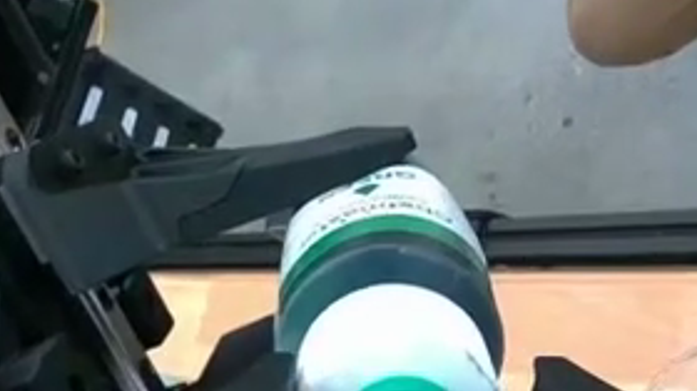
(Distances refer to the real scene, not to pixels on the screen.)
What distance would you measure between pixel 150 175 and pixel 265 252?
0.35 meters

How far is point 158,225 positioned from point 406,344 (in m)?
0.08

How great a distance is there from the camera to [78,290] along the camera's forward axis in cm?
15.7

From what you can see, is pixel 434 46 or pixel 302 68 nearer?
pixel 434 46

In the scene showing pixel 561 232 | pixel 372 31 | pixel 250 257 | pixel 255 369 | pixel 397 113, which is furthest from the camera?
pixel 372 31

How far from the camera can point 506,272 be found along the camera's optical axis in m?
0.41

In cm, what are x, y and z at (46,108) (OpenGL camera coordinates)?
(-7.6, 2.2, -20.2)

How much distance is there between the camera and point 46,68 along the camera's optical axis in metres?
0.20

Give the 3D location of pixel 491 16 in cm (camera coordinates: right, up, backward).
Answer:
(28.4, 35.5, -163.6)

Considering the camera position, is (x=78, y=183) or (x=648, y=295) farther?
(x=648, y=295)

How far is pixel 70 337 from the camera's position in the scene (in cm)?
17.3

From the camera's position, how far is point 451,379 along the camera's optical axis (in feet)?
0.32

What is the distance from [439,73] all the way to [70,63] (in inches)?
39.03

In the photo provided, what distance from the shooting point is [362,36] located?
1.87 meters

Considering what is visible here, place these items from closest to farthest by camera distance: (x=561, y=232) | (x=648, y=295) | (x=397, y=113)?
(x=648, y=295) → (x=561, y=232) → (x=397, y=113)

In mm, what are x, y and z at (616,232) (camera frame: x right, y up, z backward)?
(122, -17, -370)

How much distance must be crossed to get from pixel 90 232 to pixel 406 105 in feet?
5.09

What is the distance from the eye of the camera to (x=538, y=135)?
1442mm

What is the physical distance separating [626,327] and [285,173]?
236mm

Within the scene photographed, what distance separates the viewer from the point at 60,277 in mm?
156

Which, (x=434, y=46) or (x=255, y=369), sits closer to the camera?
(x=255, y=369)

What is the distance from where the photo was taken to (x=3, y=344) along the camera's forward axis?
164mm

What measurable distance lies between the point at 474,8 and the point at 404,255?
1626 millimetres
